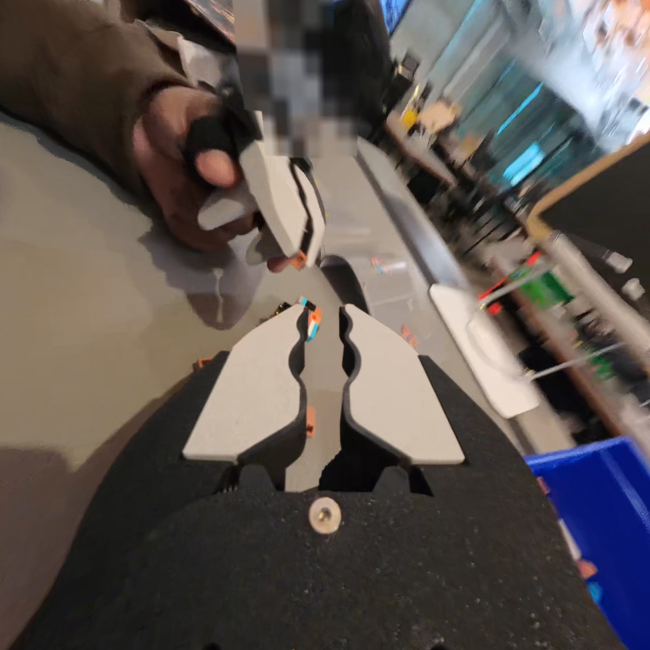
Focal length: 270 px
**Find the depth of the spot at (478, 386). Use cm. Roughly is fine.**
About 38 cm

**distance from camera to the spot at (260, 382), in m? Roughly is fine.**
About 0.08 m

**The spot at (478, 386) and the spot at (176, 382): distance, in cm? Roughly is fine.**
About 37 cm

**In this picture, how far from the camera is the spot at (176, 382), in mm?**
About 169 mm

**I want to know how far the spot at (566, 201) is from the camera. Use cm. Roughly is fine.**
About 42 cm

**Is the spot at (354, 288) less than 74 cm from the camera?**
Yes

